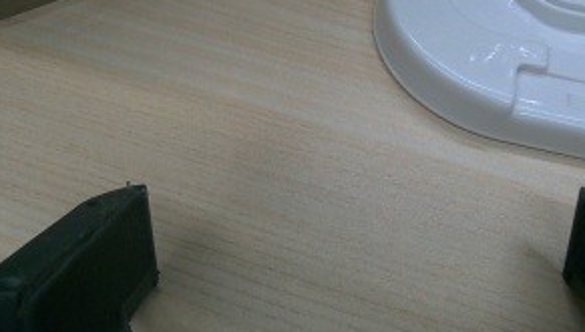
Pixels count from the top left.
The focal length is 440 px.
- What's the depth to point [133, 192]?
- 78 mm, roughly.
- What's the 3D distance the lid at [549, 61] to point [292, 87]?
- 67 mm or so.
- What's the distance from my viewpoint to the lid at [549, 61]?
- I'd estimate 108 mm.
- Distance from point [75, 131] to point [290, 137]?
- About 57 mm.
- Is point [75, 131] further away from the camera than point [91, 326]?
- Yes
